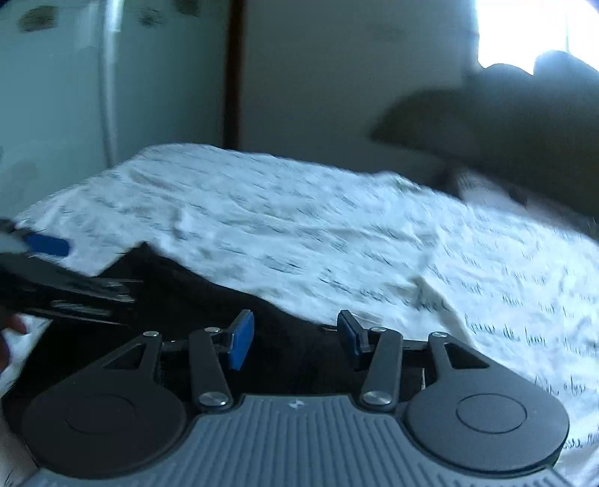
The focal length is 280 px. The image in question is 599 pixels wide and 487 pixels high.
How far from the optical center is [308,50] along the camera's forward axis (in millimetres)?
1127

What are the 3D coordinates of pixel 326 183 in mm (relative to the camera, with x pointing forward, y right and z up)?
(525, 56, 135)

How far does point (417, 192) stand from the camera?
54.7 centimetres

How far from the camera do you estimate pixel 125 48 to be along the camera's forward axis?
0.656 metres

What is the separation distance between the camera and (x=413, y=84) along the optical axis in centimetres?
103.1

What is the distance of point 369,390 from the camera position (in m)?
0.060

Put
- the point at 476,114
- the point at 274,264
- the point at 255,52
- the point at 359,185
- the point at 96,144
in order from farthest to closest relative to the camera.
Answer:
the point at 255,52, the point at 476,114, the point at 96,144, the point at 359,185, the point at 274,264

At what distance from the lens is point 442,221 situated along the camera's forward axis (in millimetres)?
433

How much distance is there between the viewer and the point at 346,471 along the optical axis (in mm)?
37

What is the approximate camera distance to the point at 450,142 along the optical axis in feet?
3.507

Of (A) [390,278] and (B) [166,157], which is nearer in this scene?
(A) [390,278]

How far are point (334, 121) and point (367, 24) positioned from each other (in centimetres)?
55.1

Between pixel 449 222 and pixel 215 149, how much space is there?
1.888 ft

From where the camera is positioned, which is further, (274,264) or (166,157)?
(166,157)

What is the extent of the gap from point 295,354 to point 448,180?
42.55 inches

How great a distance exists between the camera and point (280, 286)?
267 millimetres

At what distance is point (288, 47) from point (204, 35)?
0.432 meters

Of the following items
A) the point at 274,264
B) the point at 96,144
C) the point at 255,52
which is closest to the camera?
the point at 274,264

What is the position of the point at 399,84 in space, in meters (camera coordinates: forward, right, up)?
(1.056, 0.470, 0.779)

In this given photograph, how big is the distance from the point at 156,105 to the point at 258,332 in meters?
1.139

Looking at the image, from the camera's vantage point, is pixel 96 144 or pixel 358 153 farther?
pixel 358 153

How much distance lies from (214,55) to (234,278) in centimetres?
138.8

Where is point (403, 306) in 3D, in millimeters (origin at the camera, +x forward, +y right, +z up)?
(255, 103, -51)
